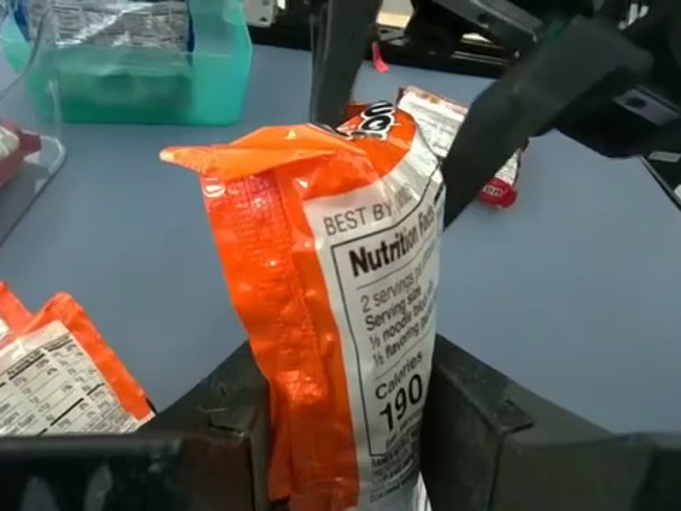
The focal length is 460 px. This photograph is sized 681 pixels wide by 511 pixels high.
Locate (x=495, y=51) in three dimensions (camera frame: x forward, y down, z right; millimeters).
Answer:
(597, -257, 194)

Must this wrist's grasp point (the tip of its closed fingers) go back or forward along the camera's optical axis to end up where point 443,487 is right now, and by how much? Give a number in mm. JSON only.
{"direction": "back", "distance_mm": 35}

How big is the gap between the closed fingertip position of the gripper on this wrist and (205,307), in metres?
0.175

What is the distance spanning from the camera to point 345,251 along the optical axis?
0.066m

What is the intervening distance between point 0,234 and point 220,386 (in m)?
0.276

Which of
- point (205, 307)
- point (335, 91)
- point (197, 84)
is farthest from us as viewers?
point (197, 84)

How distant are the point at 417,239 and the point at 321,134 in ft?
0.072

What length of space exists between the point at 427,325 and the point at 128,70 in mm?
355

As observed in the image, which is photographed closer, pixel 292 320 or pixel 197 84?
pixel 292 320

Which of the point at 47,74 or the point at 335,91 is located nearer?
the point at 335,91

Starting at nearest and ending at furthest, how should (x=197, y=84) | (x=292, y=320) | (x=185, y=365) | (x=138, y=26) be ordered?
1. (x=292, y=320)
2. (x=185, y=365)
3. (x=138, y=26)
4. (x=197, y=84)

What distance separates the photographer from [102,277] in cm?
26.3

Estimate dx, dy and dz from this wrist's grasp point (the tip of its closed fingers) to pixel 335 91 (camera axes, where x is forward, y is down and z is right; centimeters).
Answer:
(2.6, -6.8, -0.2)

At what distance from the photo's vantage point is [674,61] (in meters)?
0.151

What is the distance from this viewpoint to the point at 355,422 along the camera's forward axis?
0.072 meters

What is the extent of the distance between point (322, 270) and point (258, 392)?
2.1 centimetres

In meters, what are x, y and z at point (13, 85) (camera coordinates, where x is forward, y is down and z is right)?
(0.329, -0.130, -0.250)

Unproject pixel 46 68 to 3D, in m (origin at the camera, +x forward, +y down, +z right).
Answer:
(0.325, -0.140, -0.221)

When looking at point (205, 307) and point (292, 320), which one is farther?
point (205, 307)

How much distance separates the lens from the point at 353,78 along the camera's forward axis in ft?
0.449

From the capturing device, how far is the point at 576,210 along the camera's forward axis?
0.418m

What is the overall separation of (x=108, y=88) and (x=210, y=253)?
0.171 metres

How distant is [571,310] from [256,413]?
31.8cm

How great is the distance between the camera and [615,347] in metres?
0.315

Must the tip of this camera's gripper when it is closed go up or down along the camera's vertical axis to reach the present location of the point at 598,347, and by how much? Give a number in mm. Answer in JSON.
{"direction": "down", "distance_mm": 40}

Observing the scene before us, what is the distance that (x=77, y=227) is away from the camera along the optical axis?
28.4 cm

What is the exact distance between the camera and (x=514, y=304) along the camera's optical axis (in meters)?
0.322
